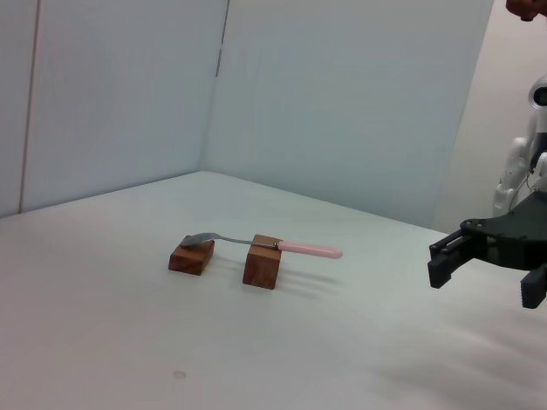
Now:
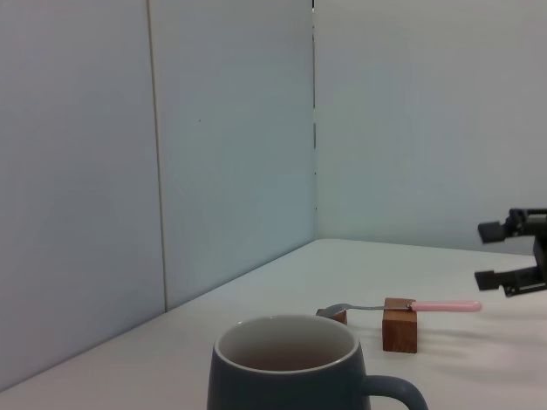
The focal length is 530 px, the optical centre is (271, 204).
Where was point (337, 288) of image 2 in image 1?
[211, 219]
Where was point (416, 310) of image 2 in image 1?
[282, 249]
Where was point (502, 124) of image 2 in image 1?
[399, 90]
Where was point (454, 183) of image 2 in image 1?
[343, 139]
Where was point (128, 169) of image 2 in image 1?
out of view
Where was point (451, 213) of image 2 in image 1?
[335, 167]
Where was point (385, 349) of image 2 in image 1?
[244, 282]
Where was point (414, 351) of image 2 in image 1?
[272, 287]
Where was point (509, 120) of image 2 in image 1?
[406, 88]
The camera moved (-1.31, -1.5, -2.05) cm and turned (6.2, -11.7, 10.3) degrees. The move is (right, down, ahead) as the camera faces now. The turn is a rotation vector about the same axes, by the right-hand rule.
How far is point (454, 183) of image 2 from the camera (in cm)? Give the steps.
Same point in image 1: (343, 139)
Lens distortion: small
Corrected for the turn = (343, 139) rotated by (-6.2, 11.7, -10.3) degrees = (448, 173)
Disparity in y = 173 - 183 = -10 px
Pixels from centre = 173 - 204 = -31 px
Depth = (focal length * move down - pixels from centre * move ahead) / disparity = (530 * (-1.5) - (-31) * (-2.05)) / (-10) = (-795 - 63.55) / (-10) = -858.55 / (-10) = 85.9 cm
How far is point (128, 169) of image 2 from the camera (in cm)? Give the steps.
Same point in image 1: out of view, so can't triangulate
Estimated depth ~ 54.6 cm
